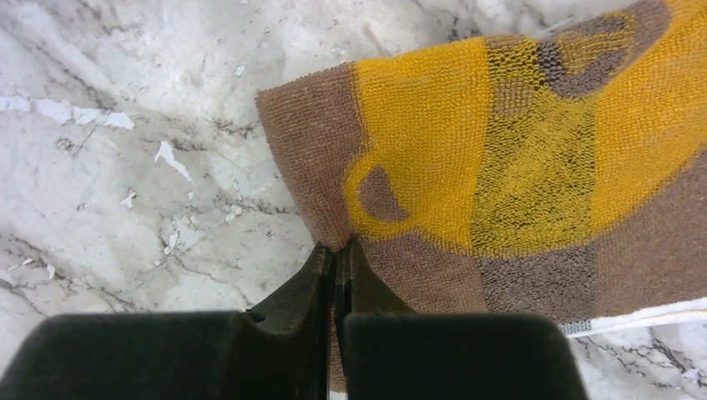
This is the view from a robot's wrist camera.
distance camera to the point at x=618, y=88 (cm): 12.2
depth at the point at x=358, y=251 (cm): 12.7
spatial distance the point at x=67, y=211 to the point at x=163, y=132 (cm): 5.4
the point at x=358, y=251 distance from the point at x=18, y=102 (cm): 13.8
